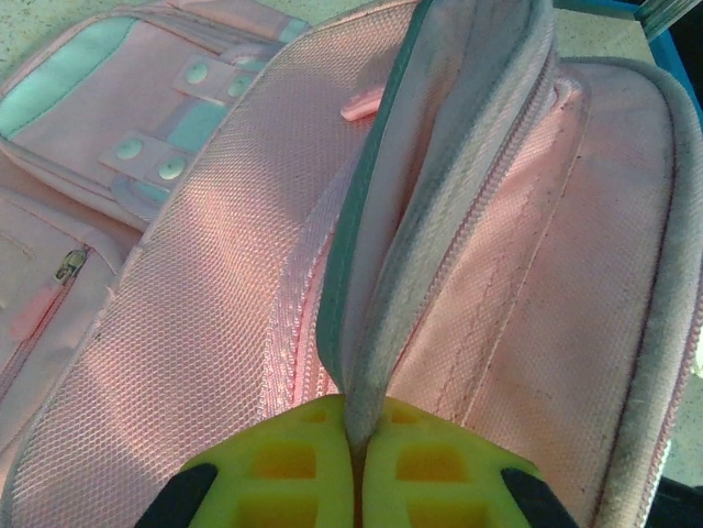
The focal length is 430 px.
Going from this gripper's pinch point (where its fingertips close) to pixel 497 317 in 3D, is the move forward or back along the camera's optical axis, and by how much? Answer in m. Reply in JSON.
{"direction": "forward", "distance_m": 0.021}

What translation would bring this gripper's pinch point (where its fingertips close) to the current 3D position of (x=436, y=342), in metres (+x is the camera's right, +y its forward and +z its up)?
(0.021, 0.017, 0.014)

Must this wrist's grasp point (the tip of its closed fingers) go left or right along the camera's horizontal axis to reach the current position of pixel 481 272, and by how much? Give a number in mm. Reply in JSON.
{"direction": "right", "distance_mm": 33}

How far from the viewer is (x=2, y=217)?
26.5 centimetres

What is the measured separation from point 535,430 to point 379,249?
5.6 cm

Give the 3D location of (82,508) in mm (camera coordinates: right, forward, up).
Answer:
(-87, 137, -80)

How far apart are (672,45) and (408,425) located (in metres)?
0.747

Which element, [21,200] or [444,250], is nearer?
[444,250]

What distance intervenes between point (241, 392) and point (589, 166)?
131 millimetres

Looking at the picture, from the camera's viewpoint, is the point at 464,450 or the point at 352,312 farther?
the point at 352,312

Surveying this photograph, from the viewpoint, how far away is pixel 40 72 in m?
0.307

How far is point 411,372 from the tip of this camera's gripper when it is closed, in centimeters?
2.2

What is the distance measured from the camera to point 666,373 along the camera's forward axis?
0.085 m

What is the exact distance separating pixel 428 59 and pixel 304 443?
0.094 m

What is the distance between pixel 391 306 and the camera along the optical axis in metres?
0.080

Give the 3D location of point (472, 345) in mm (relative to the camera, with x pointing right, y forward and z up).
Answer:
(32, 113, -22)

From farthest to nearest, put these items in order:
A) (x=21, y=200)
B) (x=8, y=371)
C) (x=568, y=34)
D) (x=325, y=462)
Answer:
(x=568, y=34), (x=21, y=200), (x=8, y=371), (x=325, y=462)

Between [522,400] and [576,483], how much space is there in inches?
0.81

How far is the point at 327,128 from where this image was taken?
180mm

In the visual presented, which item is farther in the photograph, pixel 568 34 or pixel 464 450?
pixel 568 34

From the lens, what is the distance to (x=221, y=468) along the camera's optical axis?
0.205ft

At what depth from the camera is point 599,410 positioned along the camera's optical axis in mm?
91

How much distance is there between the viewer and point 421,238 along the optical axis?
0.268 ft

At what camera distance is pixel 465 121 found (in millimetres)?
86

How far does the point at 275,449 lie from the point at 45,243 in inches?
10.10

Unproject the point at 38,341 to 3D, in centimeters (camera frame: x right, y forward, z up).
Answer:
(-17.3, 23.5, -4.3)

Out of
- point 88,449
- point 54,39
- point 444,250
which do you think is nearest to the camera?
point 444,250
